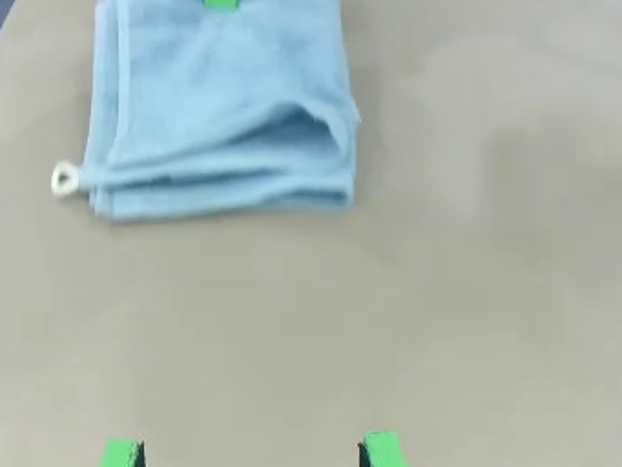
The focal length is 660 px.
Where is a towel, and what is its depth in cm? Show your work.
Location: (223, 110)
Endpoints: (92, 99), (351, 99)
Apparent span = 351 - 92 = 259 px
Actual span ≈ 16.8 cm
Distance = focal length · actual span / apparent span = 660 · 16.8 / 259 = 42.8 cm
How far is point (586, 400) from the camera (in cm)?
34.3
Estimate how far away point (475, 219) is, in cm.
40.7
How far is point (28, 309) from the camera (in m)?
0.38
